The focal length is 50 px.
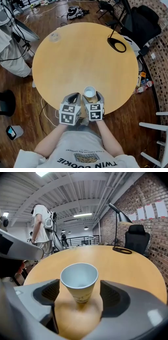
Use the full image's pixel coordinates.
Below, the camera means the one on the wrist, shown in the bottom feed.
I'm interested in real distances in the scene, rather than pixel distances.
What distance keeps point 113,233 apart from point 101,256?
2656 millimetres

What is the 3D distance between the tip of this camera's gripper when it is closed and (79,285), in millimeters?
38

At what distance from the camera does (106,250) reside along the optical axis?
1.788ft

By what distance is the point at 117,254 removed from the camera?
406 mm

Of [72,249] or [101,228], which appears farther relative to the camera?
[101,228]

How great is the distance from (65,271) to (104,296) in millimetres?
93

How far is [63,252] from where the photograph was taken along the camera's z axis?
23.46 inches

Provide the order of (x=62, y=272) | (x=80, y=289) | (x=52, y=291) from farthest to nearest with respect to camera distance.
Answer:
(x=62, y=272) > (x=80, y=289) > (x=52, y=291)

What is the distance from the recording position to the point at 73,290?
0.084m

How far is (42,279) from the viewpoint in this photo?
180mm

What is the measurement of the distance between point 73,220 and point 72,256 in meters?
4.941

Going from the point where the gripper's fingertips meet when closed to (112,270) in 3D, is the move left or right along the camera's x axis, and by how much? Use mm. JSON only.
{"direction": "right", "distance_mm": 159}

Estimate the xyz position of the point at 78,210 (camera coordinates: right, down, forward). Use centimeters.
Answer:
(-32.2, -332.5, 287.8)

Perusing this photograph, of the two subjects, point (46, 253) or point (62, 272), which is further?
point (46, 253)

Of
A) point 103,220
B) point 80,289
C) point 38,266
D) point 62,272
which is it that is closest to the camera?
point 80,289

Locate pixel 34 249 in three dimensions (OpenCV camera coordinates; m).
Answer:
(-0.084, -0.010, 0.060)

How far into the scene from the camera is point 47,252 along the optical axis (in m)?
0.756

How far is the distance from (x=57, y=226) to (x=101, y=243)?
4.610m

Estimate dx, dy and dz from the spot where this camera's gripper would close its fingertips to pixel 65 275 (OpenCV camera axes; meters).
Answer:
(-0.024, -0.007, 0.000)

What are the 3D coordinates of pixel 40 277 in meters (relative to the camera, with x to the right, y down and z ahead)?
(-0.230, 0.115, 0.193)

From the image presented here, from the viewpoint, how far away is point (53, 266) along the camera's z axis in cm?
29.8

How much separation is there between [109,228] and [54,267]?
3.307 m

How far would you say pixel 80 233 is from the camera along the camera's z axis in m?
4.892

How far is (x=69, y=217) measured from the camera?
11.559 feet

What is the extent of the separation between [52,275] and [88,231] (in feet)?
18.353

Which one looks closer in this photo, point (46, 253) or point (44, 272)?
point (44, 272)

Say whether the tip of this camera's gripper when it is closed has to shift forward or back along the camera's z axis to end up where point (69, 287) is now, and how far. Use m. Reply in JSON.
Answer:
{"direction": "back", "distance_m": 0.023}
